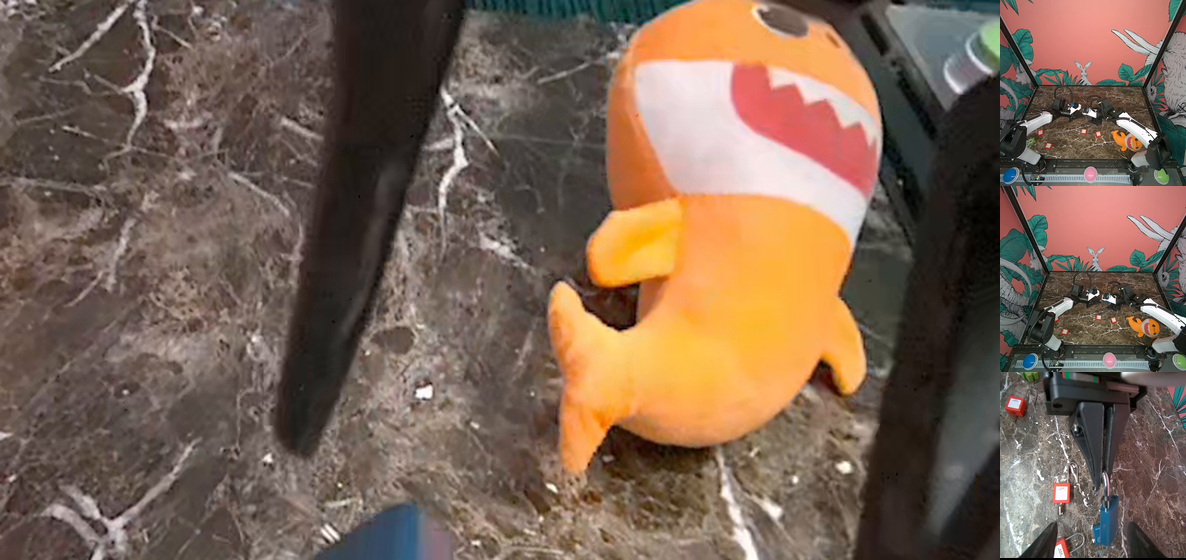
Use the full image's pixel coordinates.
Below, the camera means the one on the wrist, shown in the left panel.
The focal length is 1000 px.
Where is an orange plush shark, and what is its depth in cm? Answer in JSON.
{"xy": [723, 218], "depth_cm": 36.6}
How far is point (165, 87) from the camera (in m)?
0.522
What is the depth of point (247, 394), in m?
0.379
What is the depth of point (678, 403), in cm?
34.4
